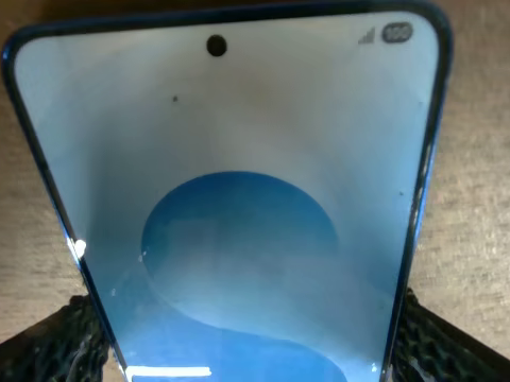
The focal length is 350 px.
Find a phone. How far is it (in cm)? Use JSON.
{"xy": [231, 125], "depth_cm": 6.0}
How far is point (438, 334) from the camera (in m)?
0.075
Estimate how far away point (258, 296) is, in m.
0.078
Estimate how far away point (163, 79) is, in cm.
5.6
